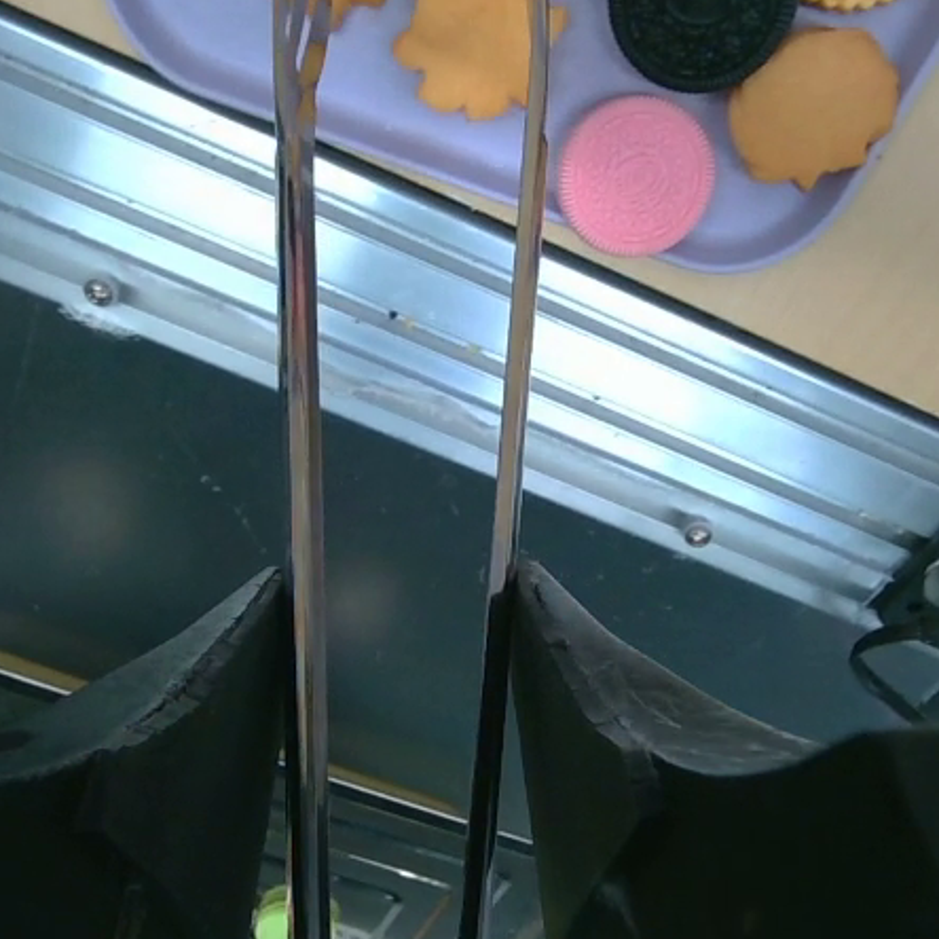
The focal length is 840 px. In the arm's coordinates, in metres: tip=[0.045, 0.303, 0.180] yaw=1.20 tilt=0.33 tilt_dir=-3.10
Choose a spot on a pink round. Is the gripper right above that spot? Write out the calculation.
Pink round: pixel (637, 172)
Going straight down, the gripper lands at: (479, 283)
Error right in the image ~ 0.046 m
Error up in the image ~ 0.041 m
Image right, in the arm's axes = (cos(yaw), sin(yaw)) = (cos(1.20), sin(1.20)) = (0.362, 0.932)
Image up, in the arm's axes = (-sin(yaw), cos(yaw)) = (-0.932, 0.362)
Move = error right * image right + error up * image up = 0.046 * (0.362, 0.932) + 0.041 * (-0.932, 0.362) = (-0.022, 0.058) m
New position = tip + move = (0.045, 0.303) + (-0.022, 0.058) = (0.023, 0.361) m
Distance to move = sqrt((-0.022)**2 + 0.058**2) = 0.062 m
Lined up (within 0.02 m)? 0.062 >= 0.02, so no
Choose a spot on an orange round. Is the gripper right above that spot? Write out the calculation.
Orange round: pixel (813, 104)
Going straight down, the gripper lands at: (479, 283)
Error right in the image ~ 0.089 m
Error up in the image ~ 0.060 m
Image right, in the arm's axes = (cos(yaw), sin(yaw)) = (cos(1.20), sin(1.20)) = (0.362, 0.932)
Image up, in the arm's axes = (-sin(yaw), cos(yaw)) = (-0.932, 0.362)
Move = error right * image right + error up * image up = 0.089 * (0.362, 0.932) + 0.060 * (-0.932, 0.362) = (-0.024, 0.105) m
New position = tip + move = (0.045, 0.303) + (-0.024, 0.105) = (0.021, 0.408) m
Distance to move = sqrt((-0.024)**2 + 0.105**2) = 0.108 m
Lined up (within 0.02 m)? 0.108 >= 0.02, so no
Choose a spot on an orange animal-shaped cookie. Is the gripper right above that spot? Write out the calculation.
Orange animal-shaped cookie: pixel (476, 39)
Going straight down, the gripper lands at: (479, 283)
Error right in the image ~ 0.000 m
Error up in the image ~ 0.075 m
Image right, in the arm's axes = (cos(yaw), sin(yaw)) = (cos(1.20), sin(1.20)) = (0.362, 0.932)
Image up, in the arm's axes = (-sin(yaw), cos(yaw)) = (-0.932, 0.362)
Move = error right * image right + error up * image up = 0.000 * (0.362, 0.932) + 0.075 * (-0.932, 0.362) = (-0.070, 0.027) m
New position = tip + move = (0.045, 0.303) + (-0.070, 0.027) = (-0.025, 0.330) m
Distance to move = sqrt((-0.070)**2 + 0.027**2) = 0.075 m
Lined up (within 0.02 m)? 0.075 >= 0.02, so no
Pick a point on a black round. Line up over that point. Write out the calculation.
Black round: pixel (703, 11)
Going straight down, the gripper lands at: (479, 283)
Error right in the image ~ 0.057 m
Error up in the image ~ 0.082 m
Image right, in the arm's axes = (cos(yaw), sin(yaw)) = (cos(1.20), sin(1.20)) = (0.362, 0.932)
Image up, in the arm's axes = (-sin(yaw), cos(yaw)) = (-0.932, 0.362)
Move = error right * image right + error up * image up = 0.057 * (0.362, 0.932) + 0.082 * (-0.932, 0.362) = (-0.056, 0.083) m
New position = tip + move = (0.045, 0.303) + (-0.056, 0.083) = (-0.011, 0.386) m
Distance to move = sqrt((-0.056)**2 + 0.083**2) = 0.100 m
Lined up to begin with (within 0.02 m)? 0.100 >= 0.02, so no
